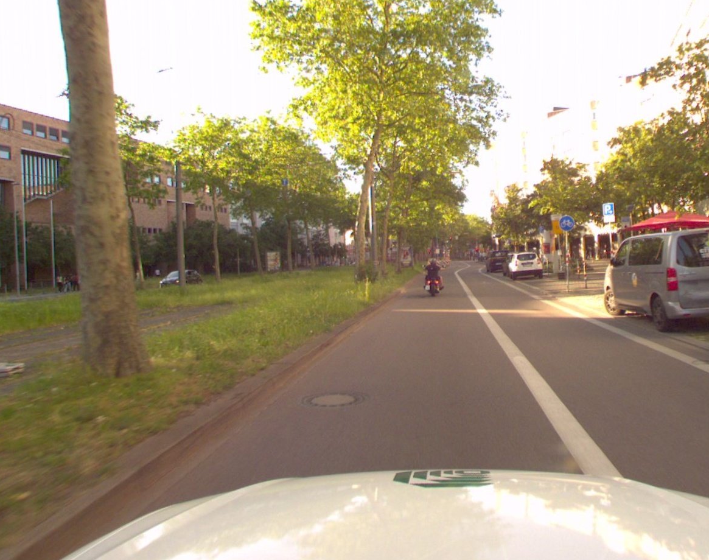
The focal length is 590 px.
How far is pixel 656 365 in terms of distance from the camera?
7541 millimetres

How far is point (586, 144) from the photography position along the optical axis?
2942 inches

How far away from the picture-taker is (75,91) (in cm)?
675

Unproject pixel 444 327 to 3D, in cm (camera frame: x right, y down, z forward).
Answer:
(209, 104, 1300)

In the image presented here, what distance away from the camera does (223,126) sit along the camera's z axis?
1631 inches

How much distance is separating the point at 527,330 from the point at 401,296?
45.0ft

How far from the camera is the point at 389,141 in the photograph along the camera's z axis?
39848 mm

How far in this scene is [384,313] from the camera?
17.3 metres

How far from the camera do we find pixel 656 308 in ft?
34.9

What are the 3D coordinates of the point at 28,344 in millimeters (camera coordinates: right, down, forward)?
(-7477, 1456, 15208)

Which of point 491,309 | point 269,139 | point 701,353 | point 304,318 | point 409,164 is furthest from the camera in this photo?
point 269,139

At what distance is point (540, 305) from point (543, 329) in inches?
247

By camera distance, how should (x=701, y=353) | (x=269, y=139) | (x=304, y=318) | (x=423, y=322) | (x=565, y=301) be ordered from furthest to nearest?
(x=269, y=139) > (x=565, y=301) > (x=423, y=322) > (x=304, y=318) > (x=701, y=353)

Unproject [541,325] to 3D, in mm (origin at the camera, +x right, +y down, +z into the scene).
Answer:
(4264, 1003, 12859)

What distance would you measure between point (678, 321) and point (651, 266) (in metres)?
1.42

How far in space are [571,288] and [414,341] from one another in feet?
52.8

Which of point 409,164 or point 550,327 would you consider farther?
point 409,164

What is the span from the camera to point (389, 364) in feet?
28.5

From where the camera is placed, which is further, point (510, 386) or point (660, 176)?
point (660, 176)

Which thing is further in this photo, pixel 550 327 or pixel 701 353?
pixel 550 327

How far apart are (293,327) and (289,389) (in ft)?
15.1

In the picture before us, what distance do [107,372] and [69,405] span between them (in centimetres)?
90

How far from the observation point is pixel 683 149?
71.1 ft
